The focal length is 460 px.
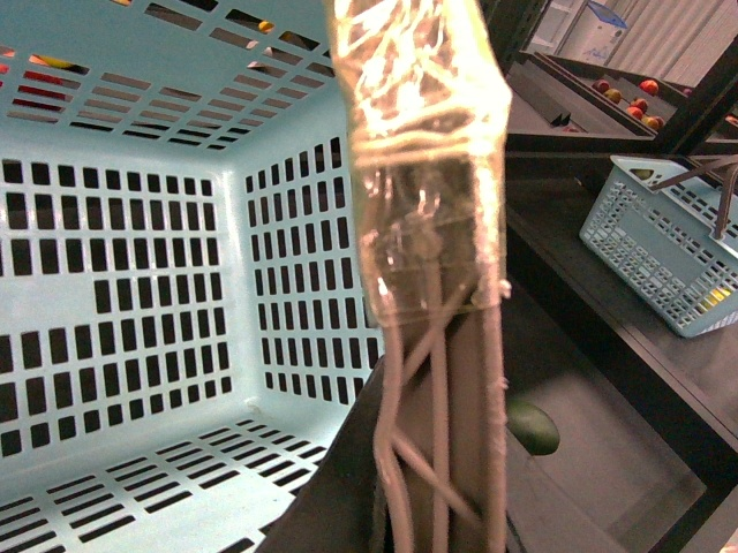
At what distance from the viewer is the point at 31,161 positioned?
10.07 inches

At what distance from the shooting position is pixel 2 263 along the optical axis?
0.818 feet

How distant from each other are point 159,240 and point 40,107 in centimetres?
9.8

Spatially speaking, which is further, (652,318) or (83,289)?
(652,318)

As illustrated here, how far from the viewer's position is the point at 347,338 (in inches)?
11.07

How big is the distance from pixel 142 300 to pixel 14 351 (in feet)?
0.24

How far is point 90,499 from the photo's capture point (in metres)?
0.24

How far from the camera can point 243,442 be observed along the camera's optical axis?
0.29m

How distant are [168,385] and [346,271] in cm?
14.5

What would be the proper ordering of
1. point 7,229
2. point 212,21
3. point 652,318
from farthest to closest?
point 652,318 > point 7,229 > point 212,21

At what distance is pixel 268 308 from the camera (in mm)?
330

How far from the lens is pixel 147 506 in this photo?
9.11 inches

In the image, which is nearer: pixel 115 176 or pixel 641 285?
pixel 115 176

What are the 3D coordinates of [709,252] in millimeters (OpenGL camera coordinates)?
(601, 53, -804)

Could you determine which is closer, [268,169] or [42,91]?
[42,91]

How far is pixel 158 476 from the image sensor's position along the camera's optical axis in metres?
0.26

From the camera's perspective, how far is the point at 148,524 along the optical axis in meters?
0.22

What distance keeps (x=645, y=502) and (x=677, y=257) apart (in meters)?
0.48

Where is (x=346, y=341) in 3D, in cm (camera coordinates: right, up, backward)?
(-1.4, -3.6, -28.2)

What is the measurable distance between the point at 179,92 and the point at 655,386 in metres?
0.76

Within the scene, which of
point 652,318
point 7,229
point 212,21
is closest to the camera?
point 212,21

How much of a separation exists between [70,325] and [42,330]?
14 mm

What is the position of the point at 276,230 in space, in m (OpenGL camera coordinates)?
(-0.064, 0.036, -0.317)
